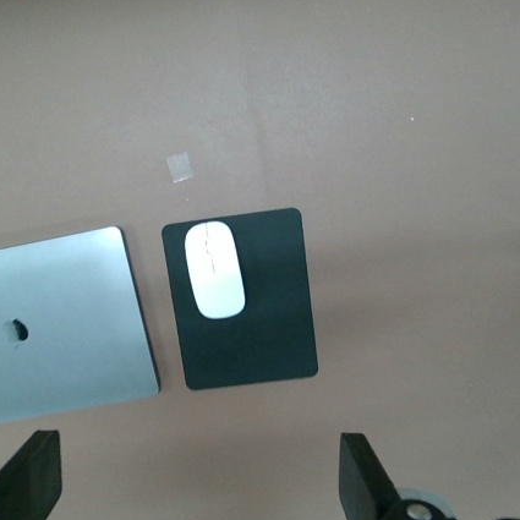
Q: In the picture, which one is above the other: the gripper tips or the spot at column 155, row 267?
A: the spot at column 155, row 267
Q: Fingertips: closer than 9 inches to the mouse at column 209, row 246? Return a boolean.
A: false
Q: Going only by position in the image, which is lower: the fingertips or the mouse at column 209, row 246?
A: the fingertips
